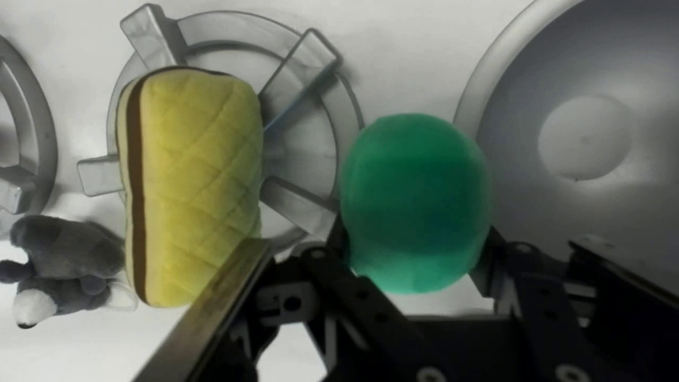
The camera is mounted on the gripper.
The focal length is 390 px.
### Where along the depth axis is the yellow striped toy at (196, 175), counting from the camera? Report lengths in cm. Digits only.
13.1

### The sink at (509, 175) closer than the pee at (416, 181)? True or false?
False.

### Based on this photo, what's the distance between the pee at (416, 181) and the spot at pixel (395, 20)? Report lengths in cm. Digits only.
8.7

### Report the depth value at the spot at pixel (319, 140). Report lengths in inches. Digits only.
7.4

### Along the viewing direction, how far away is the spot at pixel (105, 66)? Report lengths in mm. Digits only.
203

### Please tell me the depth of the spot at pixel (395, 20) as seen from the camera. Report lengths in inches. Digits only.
6.9

